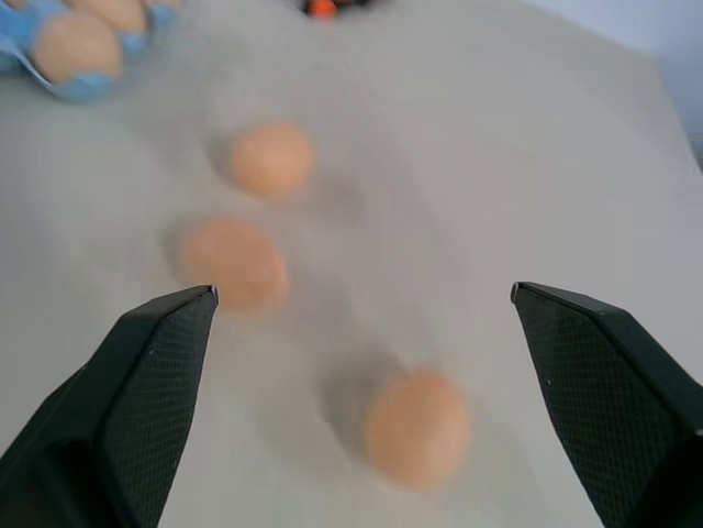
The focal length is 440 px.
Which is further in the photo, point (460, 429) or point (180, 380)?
point (460, 429)

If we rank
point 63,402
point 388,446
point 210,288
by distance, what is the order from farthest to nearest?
point 388,446 → point 210,288 → point 63,402

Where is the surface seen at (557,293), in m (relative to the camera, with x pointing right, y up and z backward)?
(0.044, -0.006, -0.090)

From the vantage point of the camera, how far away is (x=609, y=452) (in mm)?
68

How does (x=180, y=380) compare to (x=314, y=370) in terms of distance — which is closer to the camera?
(x=180, y=380)

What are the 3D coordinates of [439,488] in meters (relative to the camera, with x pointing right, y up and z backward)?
(0.037, -0.088, -0.168)

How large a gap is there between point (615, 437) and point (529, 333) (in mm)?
32

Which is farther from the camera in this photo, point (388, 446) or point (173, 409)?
point (388, 446)

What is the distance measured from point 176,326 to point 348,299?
14.5 centimetres

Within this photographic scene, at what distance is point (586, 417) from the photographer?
0.074 meters

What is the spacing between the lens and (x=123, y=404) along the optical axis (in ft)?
0.196

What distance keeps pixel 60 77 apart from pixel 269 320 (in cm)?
19.0

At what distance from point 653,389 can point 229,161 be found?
245 millimetres

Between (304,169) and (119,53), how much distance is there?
0.457ft

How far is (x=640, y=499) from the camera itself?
62 millimetres

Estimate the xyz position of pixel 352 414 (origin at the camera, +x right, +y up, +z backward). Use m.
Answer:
(0.003, -0.064, -0.185)

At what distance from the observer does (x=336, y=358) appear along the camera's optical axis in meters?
0.200

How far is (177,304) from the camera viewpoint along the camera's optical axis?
83mm

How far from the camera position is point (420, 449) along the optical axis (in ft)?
0.576

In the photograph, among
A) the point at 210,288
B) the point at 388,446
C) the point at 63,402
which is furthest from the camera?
the point at 388,446

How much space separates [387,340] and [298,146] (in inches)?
4.99

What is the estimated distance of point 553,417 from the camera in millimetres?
85

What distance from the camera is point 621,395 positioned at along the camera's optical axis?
0.215ft
